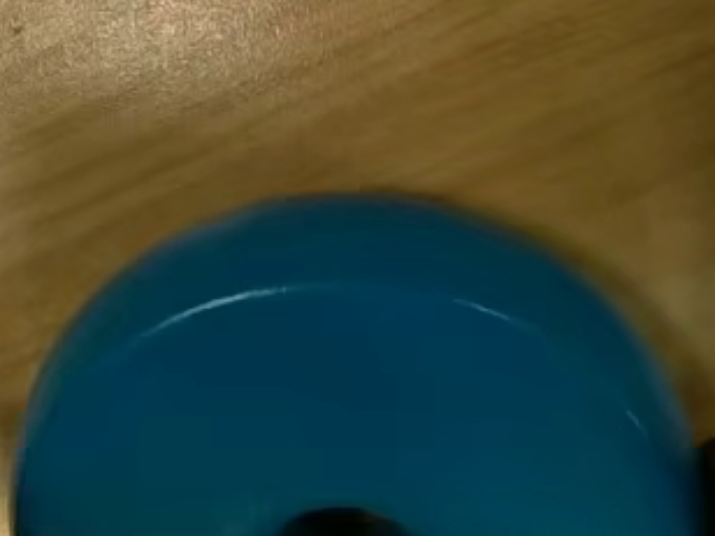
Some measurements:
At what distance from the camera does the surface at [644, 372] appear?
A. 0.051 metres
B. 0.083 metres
B.
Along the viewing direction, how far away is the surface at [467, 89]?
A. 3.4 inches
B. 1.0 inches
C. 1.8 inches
A.
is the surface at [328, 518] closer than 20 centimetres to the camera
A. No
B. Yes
B.
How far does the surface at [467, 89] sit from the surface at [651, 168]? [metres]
0.020 metres.
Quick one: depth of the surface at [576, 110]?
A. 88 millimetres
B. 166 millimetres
A.
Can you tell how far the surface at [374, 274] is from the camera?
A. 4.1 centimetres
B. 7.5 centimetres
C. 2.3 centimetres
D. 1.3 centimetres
B.
